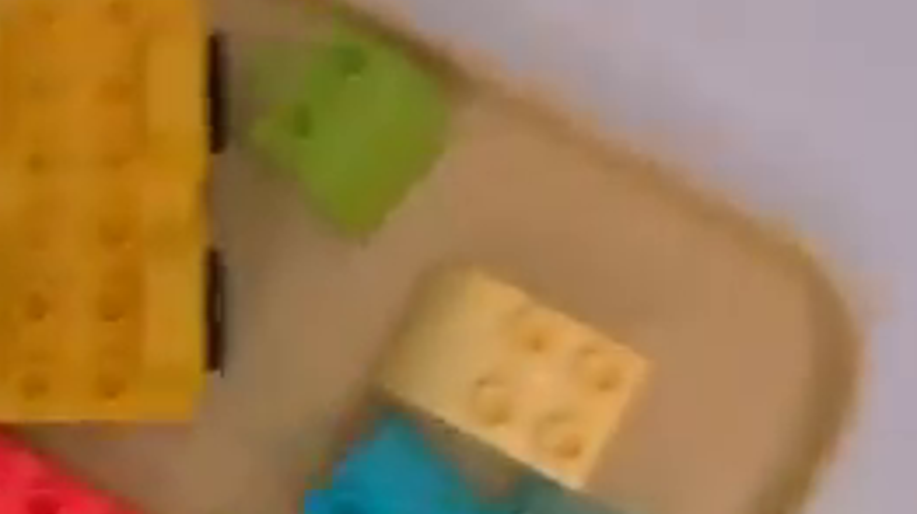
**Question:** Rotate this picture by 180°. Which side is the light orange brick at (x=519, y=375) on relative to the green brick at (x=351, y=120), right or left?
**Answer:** Left.

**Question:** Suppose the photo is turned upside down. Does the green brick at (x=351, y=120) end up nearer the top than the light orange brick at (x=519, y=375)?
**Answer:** No.

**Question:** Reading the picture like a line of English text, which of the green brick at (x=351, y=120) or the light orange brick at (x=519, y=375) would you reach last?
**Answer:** The light orange brick.

